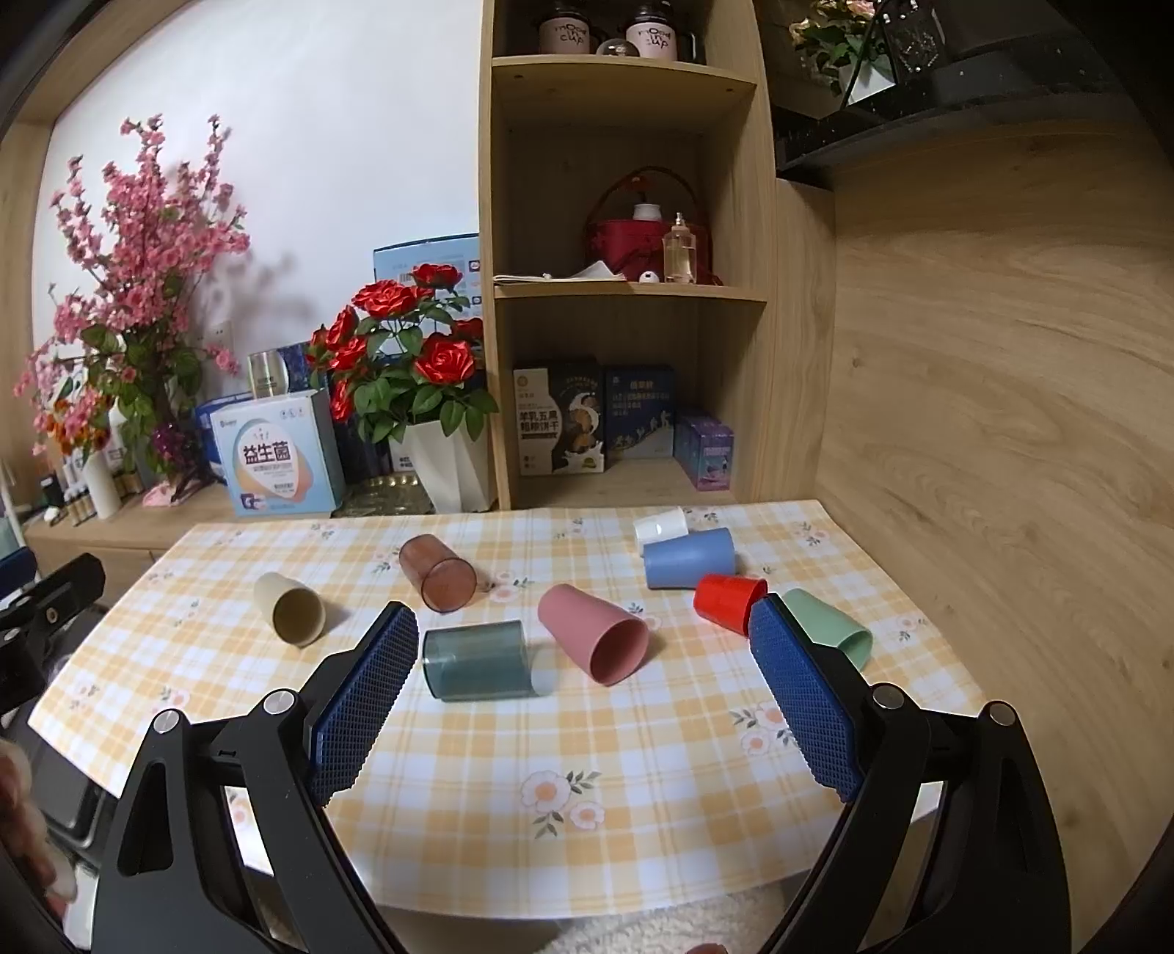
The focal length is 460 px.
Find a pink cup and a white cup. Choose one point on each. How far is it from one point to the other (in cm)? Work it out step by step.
Pink cup: pixel (591, 632), depth ≈ 38.4 cm
White cup: pixel (660, 525), depth ≈ 58.6 cm
Offset in the image plane ≈ 12.4 cm
Depth offset = 58.6 - 38.4 = 20.2 cm
Total distance = sqrt(offset in the image plane^2 + depth offset^2) = sqrt(12.4^2 + 20.2^2) = 23.7 cm
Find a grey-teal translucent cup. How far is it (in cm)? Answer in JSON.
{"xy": [478, 662], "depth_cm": 36.3}
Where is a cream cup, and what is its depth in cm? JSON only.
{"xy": [288, 606], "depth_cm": 44.5}
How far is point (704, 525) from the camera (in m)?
0.688
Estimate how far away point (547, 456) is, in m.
0.917
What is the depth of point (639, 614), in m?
0.499
